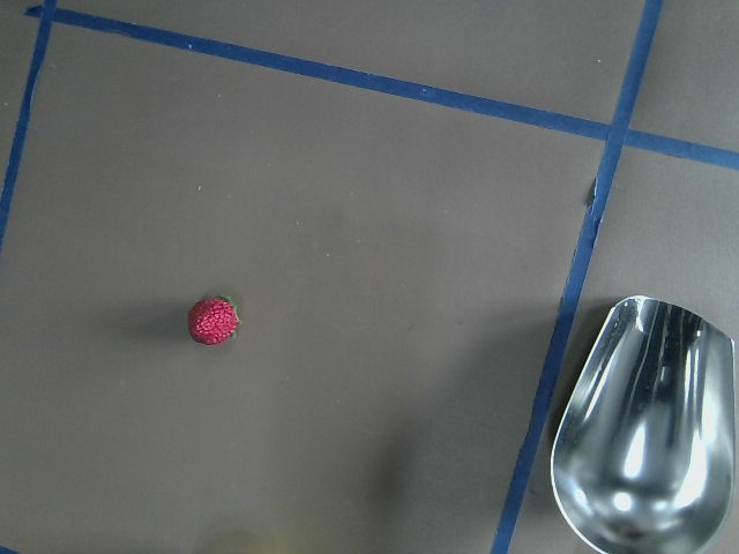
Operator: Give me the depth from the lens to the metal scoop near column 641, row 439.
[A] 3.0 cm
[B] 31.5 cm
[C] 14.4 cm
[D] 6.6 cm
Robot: [B]
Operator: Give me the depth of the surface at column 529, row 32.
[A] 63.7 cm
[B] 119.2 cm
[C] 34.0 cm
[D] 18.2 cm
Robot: [C]
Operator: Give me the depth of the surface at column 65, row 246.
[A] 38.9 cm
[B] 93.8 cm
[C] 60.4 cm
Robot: [A]
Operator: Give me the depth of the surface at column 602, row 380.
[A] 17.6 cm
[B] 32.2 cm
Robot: [B]
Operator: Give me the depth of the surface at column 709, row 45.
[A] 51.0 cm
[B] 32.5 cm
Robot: [B]
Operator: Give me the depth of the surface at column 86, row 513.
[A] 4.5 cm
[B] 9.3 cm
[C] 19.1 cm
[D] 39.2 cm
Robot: [D]
